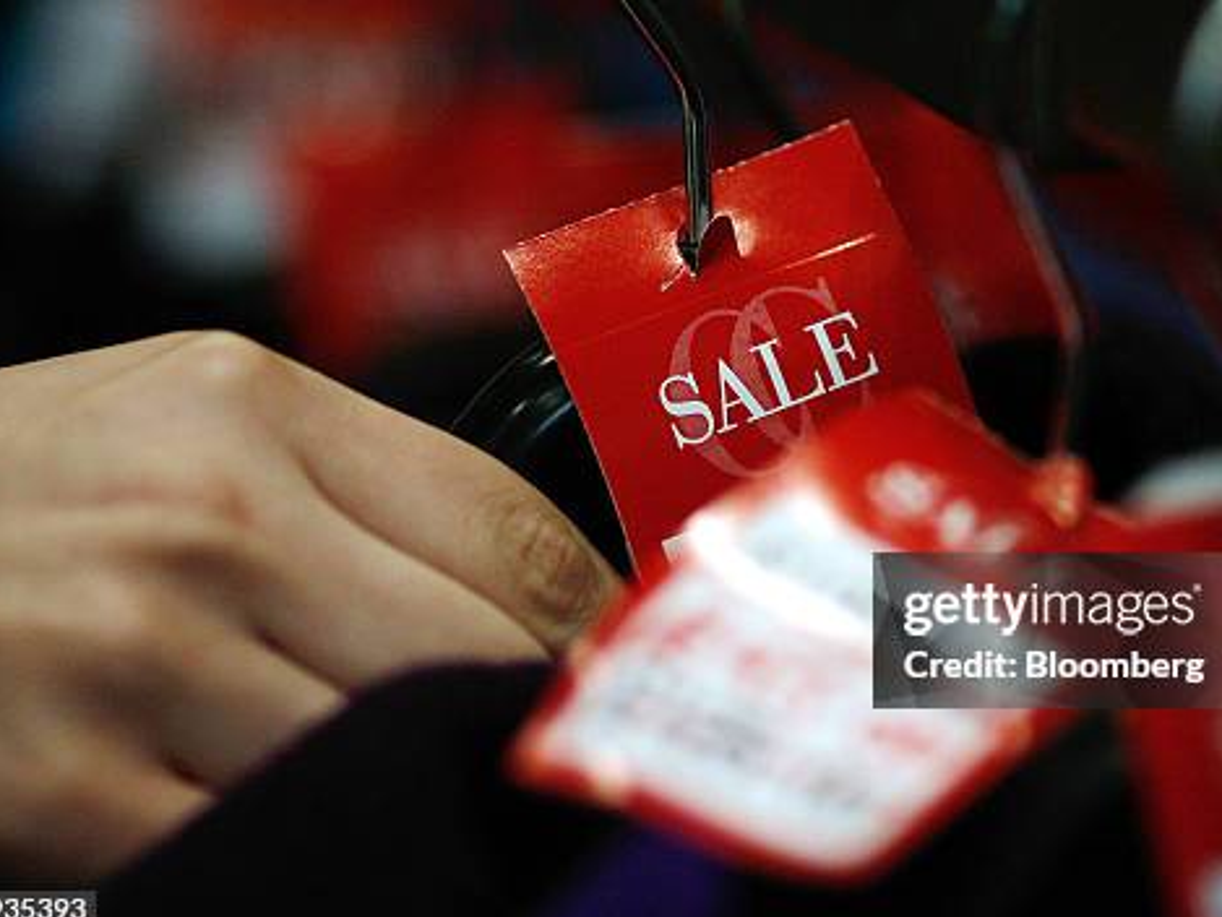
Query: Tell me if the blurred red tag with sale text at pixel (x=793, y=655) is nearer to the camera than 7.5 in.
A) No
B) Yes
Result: A
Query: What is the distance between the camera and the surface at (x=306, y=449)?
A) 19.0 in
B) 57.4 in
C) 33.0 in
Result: A
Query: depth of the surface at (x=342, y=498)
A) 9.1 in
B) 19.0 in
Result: B
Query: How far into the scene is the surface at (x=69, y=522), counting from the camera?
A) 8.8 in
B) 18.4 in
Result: B
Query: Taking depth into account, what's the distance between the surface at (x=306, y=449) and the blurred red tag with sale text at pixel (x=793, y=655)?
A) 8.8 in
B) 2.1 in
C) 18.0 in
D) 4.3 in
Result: D
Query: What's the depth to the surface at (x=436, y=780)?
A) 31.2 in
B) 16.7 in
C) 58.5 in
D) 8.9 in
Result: B
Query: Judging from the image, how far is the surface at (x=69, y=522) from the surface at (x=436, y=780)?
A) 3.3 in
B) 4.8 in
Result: A
